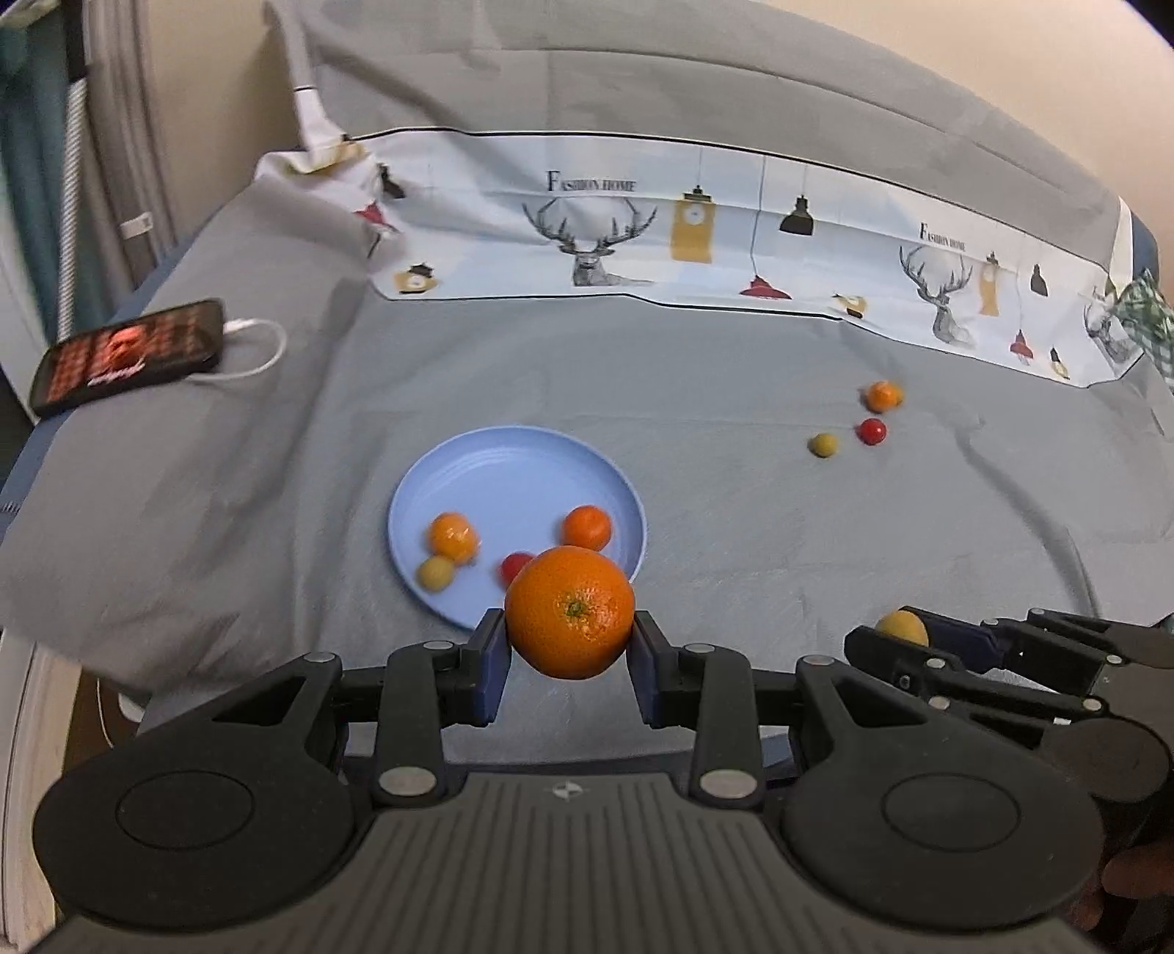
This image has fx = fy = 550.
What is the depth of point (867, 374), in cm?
62.6
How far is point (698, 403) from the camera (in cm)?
55.1
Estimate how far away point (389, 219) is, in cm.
60.8
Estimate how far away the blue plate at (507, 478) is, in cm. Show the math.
True size ≈ 19.6 cm
Edges: (389, 555), (627, 480)
Apparent size = √((627 − 389)² + (555 − 480)²) = 250 px
Distance = focal length × true size ÷ apparent size = 550 × 19.6 ÷ 250 = 43.1 cm
